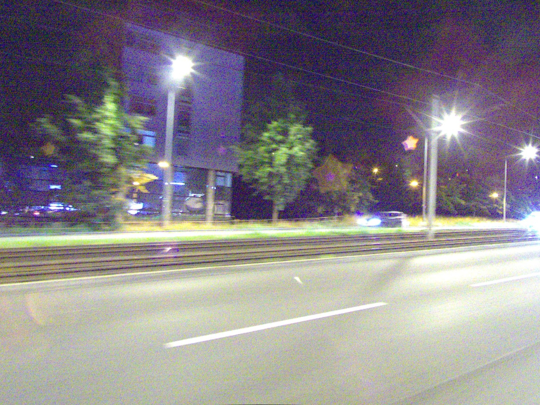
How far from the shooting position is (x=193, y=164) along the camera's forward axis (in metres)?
39.4

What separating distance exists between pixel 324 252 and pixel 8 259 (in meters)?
8.30

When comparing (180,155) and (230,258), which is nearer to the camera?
(230,258)

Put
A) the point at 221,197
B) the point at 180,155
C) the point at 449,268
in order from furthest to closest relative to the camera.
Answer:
the point at 221,197, the point at 180,155, the point at 449,268

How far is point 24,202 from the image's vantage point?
43.5m

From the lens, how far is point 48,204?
147ft

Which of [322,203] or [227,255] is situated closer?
[227,255]

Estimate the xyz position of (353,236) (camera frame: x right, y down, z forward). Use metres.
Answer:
(3.92, 1.53, 15.59)

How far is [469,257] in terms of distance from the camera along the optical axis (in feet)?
32.6

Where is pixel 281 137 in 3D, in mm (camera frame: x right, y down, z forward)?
(976, -5438, 29143)

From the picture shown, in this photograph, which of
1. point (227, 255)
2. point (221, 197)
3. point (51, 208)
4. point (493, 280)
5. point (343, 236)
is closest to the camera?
point (493, 280)

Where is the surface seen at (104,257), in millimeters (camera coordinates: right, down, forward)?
(-4133, 1308, 8200)

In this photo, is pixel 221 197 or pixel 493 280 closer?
pixel 493 280

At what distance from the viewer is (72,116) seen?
76.9ft

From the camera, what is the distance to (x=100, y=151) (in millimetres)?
22170

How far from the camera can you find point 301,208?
47295 mm

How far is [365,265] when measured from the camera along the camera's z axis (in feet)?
26.9

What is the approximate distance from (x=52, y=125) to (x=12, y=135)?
51234 millimetres

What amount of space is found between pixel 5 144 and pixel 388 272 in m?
69.7

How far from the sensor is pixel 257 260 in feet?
25.2

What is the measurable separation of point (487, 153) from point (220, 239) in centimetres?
7033

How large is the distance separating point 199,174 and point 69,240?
28.4m

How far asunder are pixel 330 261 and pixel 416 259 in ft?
8.60
